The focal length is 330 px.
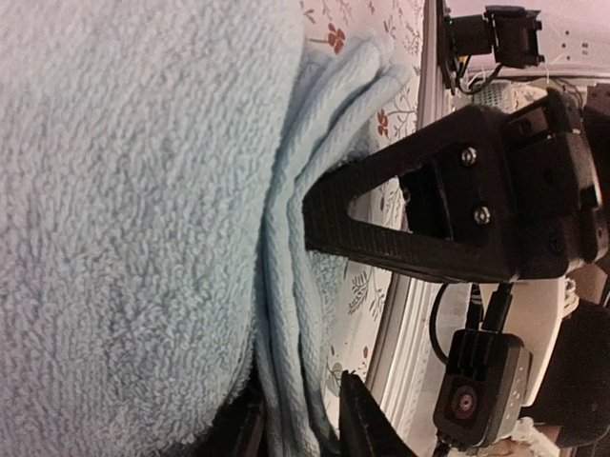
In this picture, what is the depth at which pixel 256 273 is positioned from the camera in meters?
0.088

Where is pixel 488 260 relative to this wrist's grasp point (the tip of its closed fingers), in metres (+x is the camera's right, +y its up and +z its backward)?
(0.061, 0.040, 0.000)

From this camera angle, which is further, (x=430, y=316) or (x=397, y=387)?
(x=430, y=316)

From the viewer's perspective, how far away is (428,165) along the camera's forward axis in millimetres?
120

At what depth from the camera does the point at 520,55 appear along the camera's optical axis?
32.8 centimetres

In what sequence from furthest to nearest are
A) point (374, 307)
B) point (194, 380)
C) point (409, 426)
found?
point (409, 426) → point (374, 307) → point (194, 380)

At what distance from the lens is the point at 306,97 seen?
94 mm

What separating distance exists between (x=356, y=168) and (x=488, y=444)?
118 mm

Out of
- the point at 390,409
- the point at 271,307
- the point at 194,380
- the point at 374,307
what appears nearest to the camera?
the point at 194,380

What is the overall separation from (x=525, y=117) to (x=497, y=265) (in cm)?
5.6

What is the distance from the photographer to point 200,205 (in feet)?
0.227

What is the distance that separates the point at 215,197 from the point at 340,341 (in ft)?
0.353

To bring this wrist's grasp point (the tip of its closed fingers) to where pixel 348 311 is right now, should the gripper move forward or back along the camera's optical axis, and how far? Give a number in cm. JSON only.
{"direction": "forward", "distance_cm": 6.2}

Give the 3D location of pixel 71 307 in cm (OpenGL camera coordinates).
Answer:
(-4.4, -1.6, -5.0)

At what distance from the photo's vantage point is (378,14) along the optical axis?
0.187m

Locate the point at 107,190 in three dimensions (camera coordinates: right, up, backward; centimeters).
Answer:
(-3.7, 0.6, -5.5)

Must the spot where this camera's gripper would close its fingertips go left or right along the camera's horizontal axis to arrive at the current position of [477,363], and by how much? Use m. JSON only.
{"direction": "right", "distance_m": 0.073}

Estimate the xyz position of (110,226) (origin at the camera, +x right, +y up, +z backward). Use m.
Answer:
(-0.037, 0.000, -0.056)

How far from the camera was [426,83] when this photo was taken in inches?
11.51

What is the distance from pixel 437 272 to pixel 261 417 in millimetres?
70

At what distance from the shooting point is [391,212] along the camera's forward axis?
19.8 centimetres

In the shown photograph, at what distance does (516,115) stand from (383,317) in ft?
0.587

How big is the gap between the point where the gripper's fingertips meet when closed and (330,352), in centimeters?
5.1

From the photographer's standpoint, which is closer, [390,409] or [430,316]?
[390,409]

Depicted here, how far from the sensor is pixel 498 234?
9.5 cm

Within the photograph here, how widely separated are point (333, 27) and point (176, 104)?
0.363 feet

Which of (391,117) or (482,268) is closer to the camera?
(482,268)
